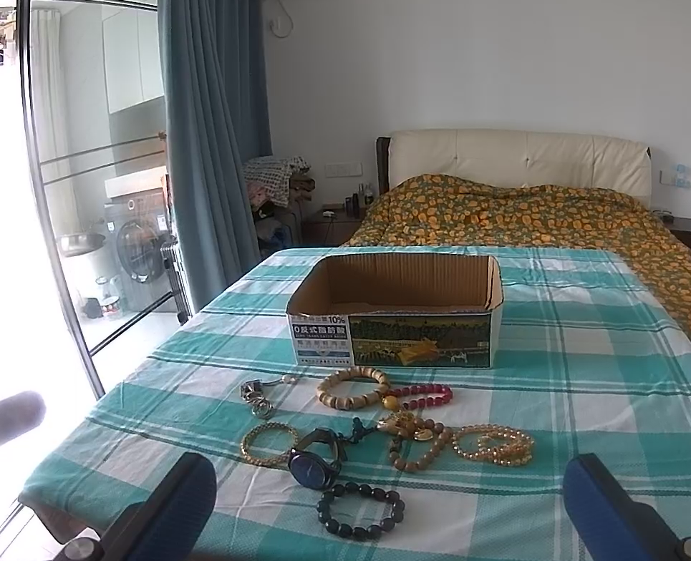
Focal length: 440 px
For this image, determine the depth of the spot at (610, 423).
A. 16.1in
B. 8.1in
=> A
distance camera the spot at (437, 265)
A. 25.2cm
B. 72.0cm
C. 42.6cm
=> B
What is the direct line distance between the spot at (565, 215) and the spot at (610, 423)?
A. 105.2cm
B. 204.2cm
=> B
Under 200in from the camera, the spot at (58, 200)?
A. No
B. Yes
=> B
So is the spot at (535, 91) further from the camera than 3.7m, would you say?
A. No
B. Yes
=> A
